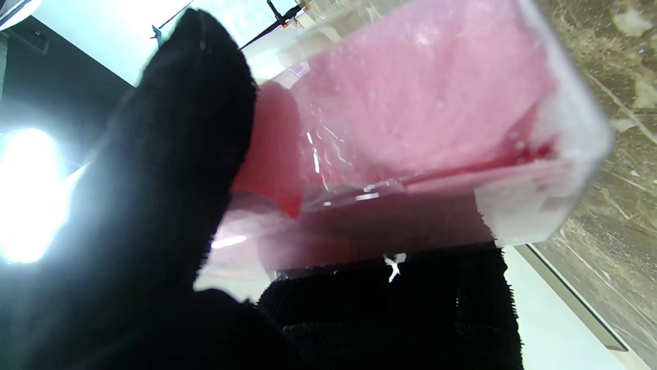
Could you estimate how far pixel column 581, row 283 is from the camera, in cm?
31.5 centimetres

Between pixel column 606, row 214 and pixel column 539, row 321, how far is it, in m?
0.280 metres

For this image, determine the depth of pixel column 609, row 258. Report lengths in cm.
23.9 centimetres

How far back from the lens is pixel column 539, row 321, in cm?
40.3 centimetres

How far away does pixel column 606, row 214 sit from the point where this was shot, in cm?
20.5 centimetres

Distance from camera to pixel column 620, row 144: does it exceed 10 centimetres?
yes

